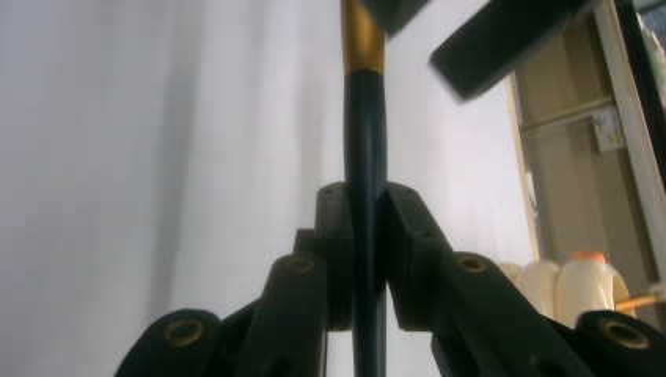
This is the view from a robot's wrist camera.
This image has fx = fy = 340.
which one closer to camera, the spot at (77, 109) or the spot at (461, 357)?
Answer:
The spot at (461, 357) is closest.
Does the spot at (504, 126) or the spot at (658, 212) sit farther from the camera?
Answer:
The spot at (658, 212) is the more distant one.
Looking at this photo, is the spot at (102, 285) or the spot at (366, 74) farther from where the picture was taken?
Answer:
The spot at (102, 285), I'd say.
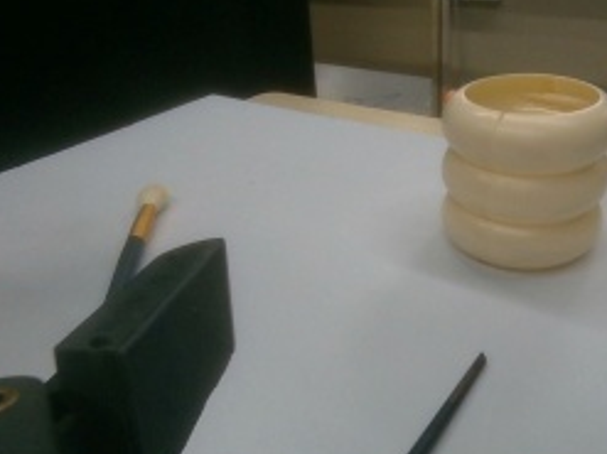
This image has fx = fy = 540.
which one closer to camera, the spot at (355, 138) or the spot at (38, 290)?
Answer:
The spot at (38, 290) is closest.
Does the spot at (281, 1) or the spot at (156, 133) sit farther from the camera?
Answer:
The spot at (281, 1) is the more distant one.
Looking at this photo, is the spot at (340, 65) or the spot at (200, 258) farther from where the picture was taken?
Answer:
The spot at (340, 65), I'd say.
